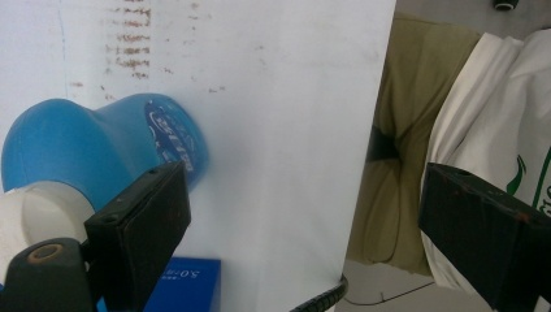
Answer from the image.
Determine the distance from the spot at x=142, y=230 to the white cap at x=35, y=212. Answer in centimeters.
5.4
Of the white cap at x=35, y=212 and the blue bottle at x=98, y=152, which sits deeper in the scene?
blue bottle
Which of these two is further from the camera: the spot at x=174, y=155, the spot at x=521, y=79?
spot at x=521, y=79
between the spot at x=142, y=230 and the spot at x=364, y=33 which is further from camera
spot at x=364, y=33
